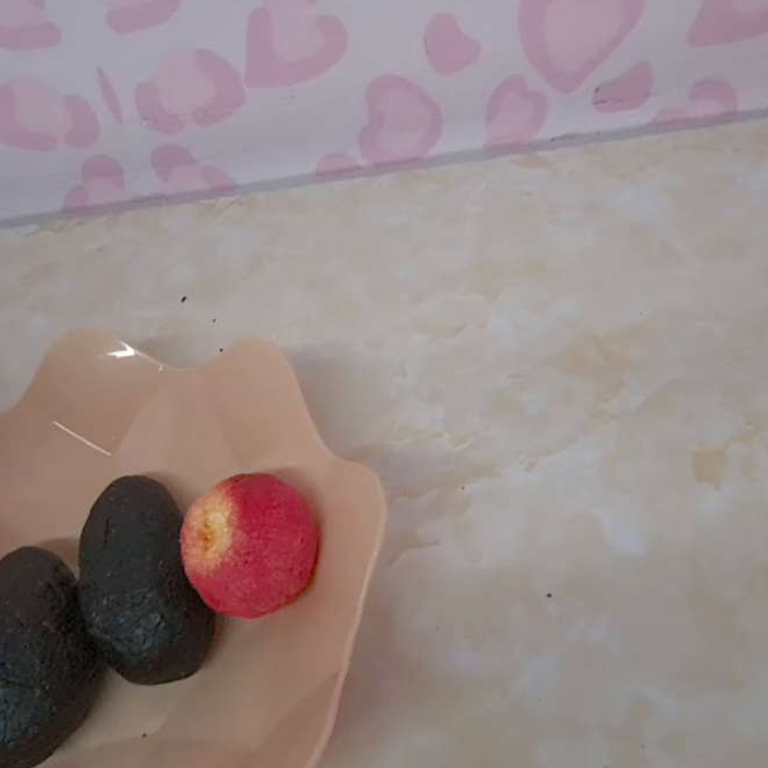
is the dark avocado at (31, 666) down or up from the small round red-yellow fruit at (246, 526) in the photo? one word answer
down
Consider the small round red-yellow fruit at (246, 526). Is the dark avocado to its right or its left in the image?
left
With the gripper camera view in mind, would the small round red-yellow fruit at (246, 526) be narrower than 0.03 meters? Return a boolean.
false
